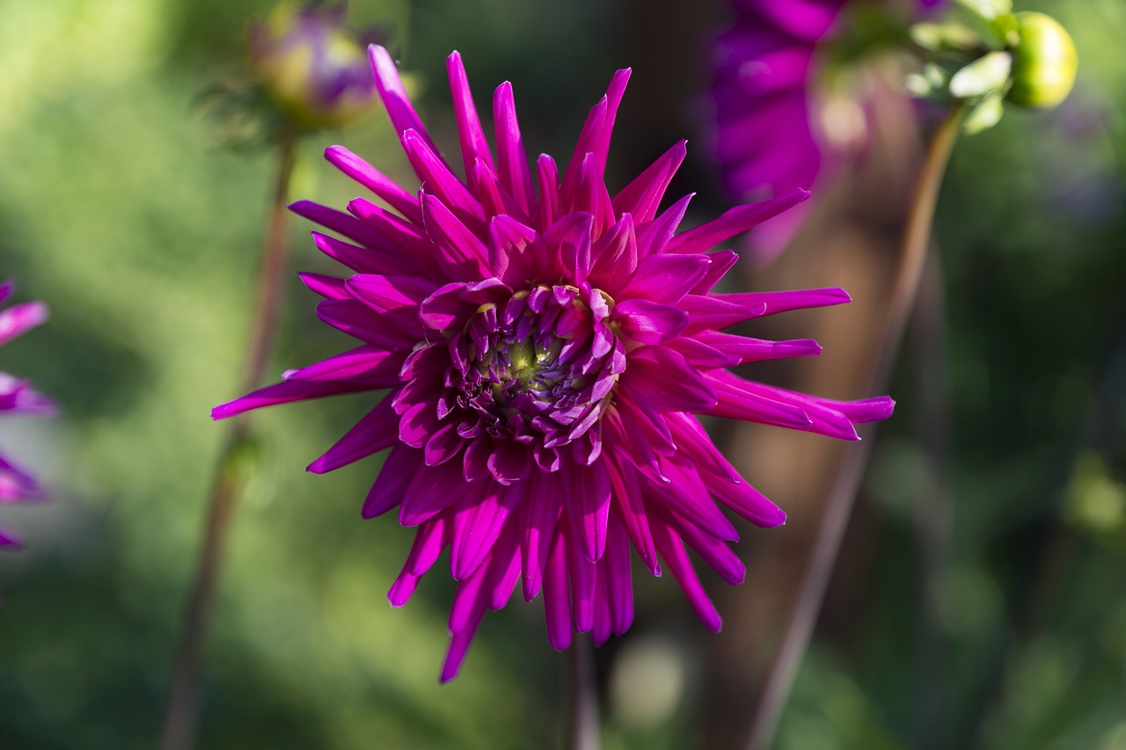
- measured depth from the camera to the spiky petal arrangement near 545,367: 11 inches
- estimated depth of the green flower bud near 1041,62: 12 inches
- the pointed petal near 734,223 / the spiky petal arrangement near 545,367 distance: 2 inches
